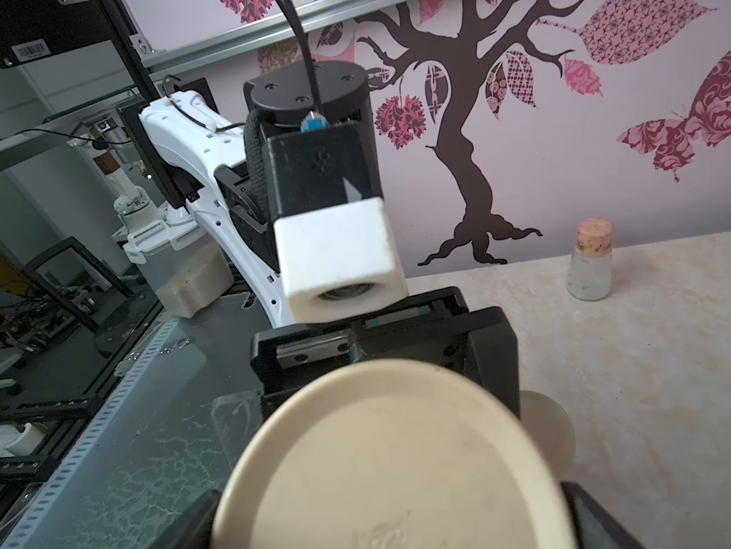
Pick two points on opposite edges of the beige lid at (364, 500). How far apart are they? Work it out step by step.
Physical size: about 7.1 cm
Endpoints: (221, 500), (564, 500)
Size in the image = 564 - 221 = 343 px
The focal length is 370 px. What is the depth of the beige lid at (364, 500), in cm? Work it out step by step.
Depth = focal length * physical size / size in the image = 370 * 7.1 / 343 = 7.7 cm
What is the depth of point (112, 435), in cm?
61.8
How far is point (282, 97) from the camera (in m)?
0.177
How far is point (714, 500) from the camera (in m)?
0.370
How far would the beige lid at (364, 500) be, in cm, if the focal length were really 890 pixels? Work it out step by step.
Depth = focal length * physical size / size in the image = 890 * 7.1 / 343 = 18.4 cm
